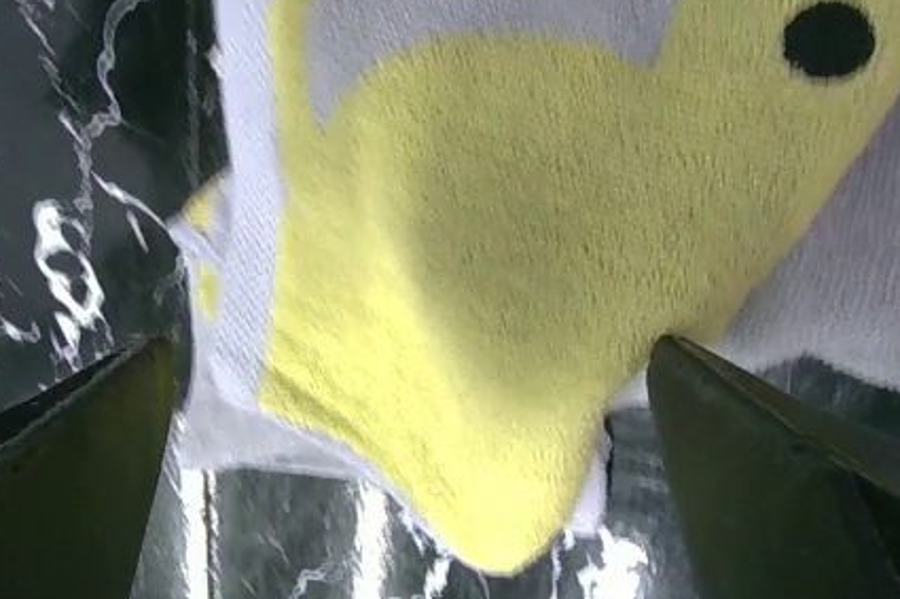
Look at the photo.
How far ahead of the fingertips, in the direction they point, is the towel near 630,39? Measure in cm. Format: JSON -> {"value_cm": 4.2}
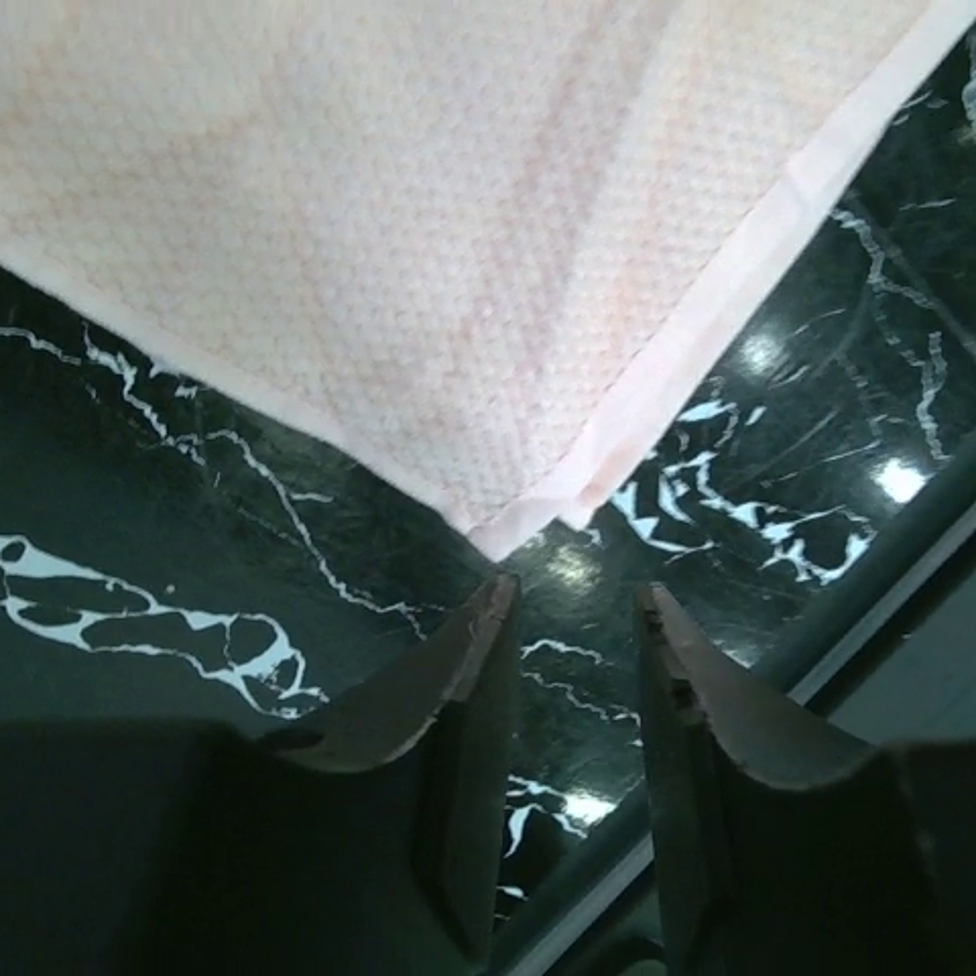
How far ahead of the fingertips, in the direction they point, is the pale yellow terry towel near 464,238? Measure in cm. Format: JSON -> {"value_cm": 9.2}
